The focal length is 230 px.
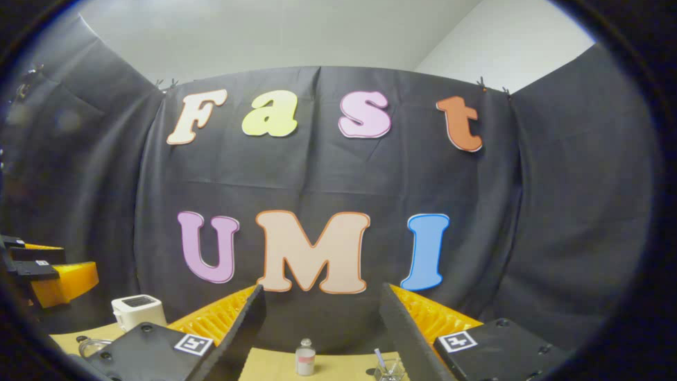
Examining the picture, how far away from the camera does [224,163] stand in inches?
33.66

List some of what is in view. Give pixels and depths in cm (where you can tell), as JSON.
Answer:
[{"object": "small bottle", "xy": [305, 358], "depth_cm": 47.6}, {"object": "white toaster", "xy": [137, 311]}, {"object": "glass holder", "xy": [389, 373]}]

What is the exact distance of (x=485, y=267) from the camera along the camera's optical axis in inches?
30.12

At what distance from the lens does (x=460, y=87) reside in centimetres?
97.2

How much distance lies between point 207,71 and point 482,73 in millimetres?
3323

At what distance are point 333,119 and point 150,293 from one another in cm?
129.3

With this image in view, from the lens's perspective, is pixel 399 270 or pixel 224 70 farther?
pixel 224 70

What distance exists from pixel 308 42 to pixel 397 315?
3.048m

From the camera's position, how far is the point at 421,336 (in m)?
0.075

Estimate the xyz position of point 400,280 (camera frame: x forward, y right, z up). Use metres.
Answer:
(0.763, 0.240, -0.381)

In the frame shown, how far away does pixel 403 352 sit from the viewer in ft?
0.281

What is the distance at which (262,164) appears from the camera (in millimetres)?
851

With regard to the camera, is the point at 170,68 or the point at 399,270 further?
the point at 170,68

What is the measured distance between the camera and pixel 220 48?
199.7 cm

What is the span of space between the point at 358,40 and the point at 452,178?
8.167ft

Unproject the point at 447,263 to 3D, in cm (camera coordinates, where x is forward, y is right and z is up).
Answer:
(78.7, 44.5, -32.9)

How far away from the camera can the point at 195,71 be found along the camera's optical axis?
7.514 ft
